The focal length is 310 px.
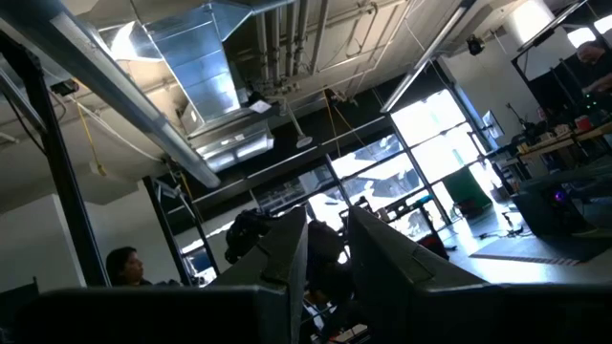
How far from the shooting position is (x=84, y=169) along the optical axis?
10.370 ft

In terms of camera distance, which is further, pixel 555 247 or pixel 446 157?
pixel 446 157

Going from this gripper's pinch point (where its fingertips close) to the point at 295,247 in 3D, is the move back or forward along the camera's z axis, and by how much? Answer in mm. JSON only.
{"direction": "back", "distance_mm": 34}

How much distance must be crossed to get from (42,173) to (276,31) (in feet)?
8.541

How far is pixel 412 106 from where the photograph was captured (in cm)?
462.8

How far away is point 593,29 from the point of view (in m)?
2.931

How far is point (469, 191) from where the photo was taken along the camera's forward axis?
3.923m

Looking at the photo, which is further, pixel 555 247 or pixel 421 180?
pixel 421 180

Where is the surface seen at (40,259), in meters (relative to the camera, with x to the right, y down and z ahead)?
(-2.552, 0.835, 2.979)

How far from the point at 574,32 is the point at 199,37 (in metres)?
3.573

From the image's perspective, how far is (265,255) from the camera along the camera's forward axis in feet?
0.233

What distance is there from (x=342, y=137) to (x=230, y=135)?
1660mm

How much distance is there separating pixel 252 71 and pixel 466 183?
2941 mm

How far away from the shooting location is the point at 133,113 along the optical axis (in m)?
2.157

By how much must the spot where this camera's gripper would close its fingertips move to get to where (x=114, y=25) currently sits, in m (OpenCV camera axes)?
(-1.059, -0.833, 1.589)

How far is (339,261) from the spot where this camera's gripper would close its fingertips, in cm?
51.5

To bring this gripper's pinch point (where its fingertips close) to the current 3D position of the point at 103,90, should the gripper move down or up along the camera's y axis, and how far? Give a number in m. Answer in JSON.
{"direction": "up", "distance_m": 0.515}

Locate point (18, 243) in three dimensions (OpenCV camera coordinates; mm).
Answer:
(-2791, 685, 3010)

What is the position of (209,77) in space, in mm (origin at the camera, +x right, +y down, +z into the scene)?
(-719, -723, 2357)

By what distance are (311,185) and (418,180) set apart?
1527 millimetres

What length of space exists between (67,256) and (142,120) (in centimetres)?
179.0

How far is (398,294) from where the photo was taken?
0.212 ft

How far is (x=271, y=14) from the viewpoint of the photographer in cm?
266.9

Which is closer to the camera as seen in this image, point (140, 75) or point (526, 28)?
point (140, 75)

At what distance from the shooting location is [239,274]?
0.206 ft
